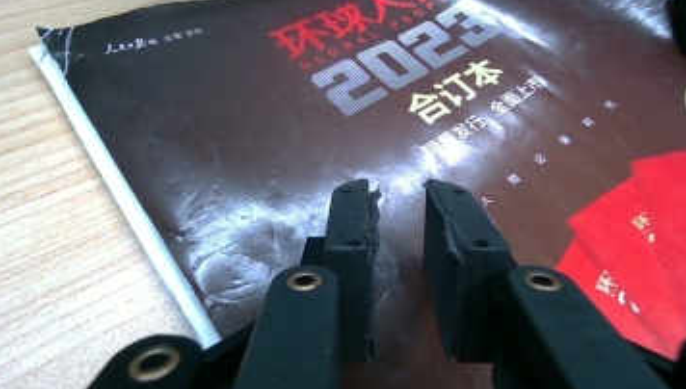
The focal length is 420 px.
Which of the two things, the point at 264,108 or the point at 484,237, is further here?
the point at 264,108

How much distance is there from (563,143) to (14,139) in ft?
0.555

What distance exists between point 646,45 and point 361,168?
15.1 cm

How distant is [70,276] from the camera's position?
0.105 metres

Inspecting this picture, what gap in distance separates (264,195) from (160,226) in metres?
0.032

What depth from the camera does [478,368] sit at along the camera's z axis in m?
0.085

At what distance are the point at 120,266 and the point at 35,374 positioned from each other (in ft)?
0.091

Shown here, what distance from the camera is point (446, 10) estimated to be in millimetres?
174

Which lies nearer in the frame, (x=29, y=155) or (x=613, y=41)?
(x=29, y=155)

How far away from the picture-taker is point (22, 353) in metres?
0.095

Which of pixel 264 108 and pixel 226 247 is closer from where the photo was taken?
pixel 226 247

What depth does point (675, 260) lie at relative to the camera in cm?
10.2

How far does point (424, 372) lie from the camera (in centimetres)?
8.5

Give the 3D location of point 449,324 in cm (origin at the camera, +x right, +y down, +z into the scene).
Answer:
(2.0, 2.4, 7.6)

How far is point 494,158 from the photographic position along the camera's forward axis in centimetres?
12.4

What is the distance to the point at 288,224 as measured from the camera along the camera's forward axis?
10.2cm

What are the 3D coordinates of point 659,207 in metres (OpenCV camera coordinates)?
(0.091, 0.004, 0.116)

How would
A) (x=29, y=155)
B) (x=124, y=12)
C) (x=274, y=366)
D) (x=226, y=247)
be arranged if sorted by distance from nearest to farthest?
(x=274, y=366), (x=226, y=247), (x=29, y=155), (x=124, y=12)

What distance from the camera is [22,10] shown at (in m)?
0.156

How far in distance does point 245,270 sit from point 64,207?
0.194ft

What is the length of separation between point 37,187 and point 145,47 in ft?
0.191

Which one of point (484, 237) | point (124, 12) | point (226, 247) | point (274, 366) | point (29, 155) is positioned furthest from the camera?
point (124, 12)

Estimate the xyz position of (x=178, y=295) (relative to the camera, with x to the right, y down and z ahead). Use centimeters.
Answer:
(-4.1, 2.5, 10.5)
